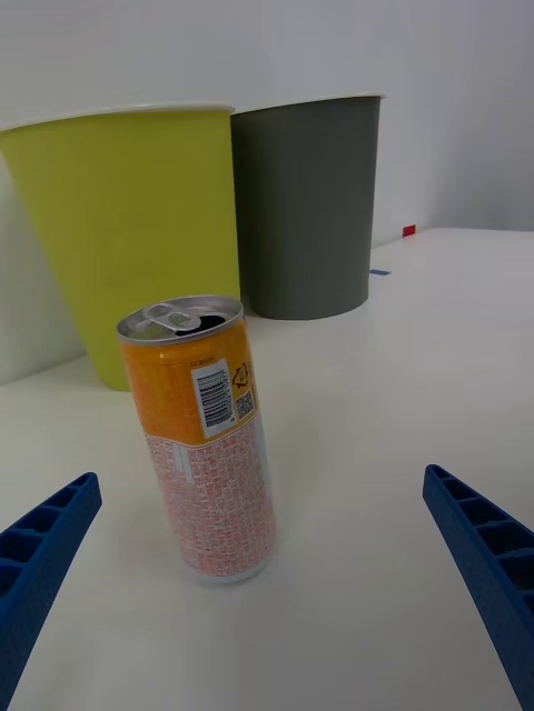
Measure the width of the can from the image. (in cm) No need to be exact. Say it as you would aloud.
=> Five centimetres.
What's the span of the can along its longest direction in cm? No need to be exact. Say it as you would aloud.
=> Fourteen centimetres.
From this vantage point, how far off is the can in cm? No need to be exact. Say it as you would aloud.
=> Eighteen centimetres.
